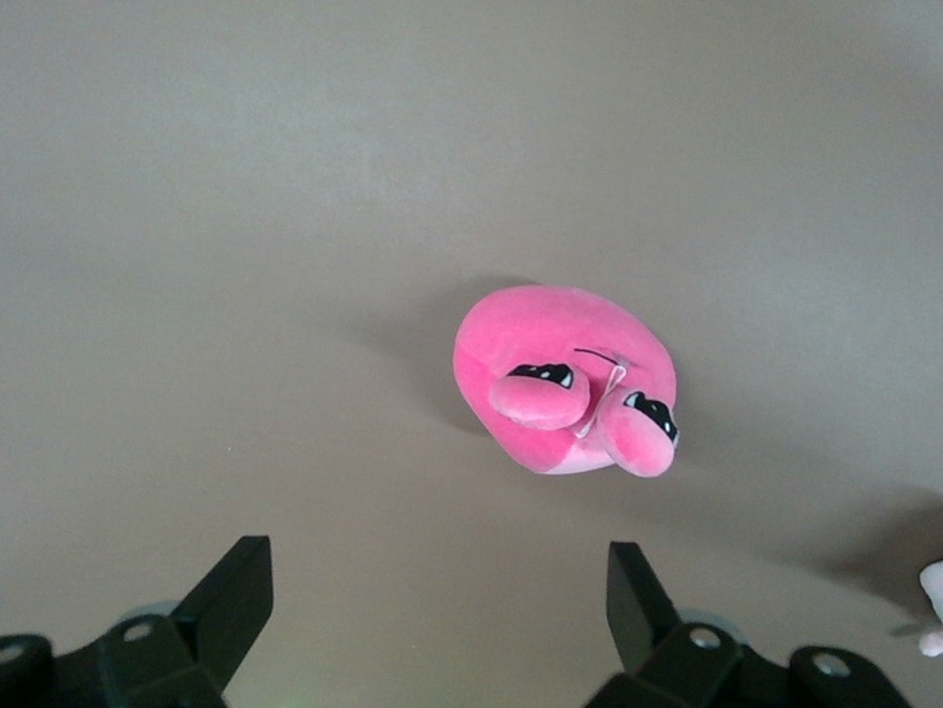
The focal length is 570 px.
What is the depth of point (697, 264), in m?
0.515
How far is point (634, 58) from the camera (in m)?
0.487
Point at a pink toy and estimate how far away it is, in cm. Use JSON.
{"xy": [565, 376], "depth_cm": 35.0}
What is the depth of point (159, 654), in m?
0.103
